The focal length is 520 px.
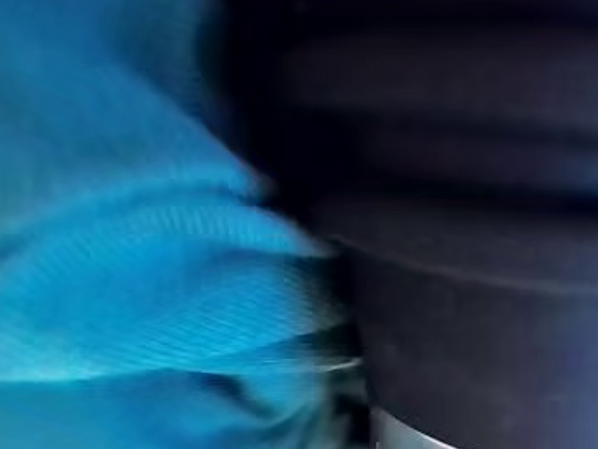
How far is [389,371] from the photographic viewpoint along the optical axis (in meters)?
0.069

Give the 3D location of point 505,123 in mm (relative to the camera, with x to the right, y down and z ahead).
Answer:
(21, -10, 60)

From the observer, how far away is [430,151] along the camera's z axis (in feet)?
0.204

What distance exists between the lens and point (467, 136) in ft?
0.200

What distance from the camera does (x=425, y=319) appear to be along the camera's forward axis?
64mm

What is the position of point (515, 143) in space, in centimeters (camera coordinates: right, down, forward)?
(2.2, -0.8, 6.0)

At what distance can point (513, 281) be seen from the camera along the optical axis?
6.1 centimetres

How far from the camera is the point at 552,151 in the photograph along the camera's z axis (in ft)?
0.196

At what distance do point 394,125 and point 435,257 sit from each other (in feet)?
0.051

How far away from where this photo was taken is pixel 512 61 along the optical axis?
59mm

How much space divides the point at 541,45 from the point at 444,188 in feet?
0.052

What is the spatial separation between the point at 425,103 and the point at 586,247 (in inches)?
0.88

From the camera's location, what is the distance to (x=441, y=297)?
0.063m

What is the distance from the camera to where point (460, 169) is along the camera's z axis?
0.201 ft

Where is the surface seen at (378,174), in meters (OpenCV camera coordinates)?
(0.009, -0.006, 0.064)

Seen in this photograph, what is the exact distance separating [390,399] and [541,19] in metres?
0.046
